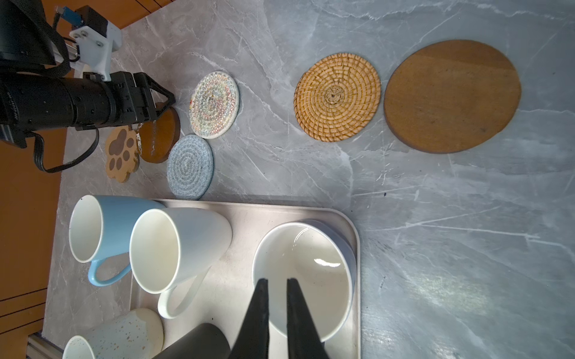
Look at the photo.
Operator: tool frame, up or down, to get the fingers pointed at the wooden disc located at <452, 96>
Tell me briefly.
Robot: The gripper should go up.
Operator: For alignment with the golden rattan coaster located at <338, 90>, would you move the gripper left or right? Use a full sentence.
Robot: Horizontally, the golden rattan coaster located at <338, 90> is offset from the gripper to the right.
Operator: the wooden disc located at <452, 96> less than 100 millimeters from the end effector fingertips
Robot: no
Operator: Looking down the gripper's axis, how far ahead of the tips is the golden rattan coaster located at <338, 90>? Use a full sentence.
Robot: Counting only the direction the gripper points, the golden rattan coaster located at <338, 90> is ahead of the jaw tips by 20.8 centimeters.
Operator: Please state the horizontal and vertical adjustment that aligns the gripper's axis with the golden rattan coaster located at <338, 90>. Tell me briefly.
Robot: Shift 7.6 centimeters right and 6.1 centimeters up.
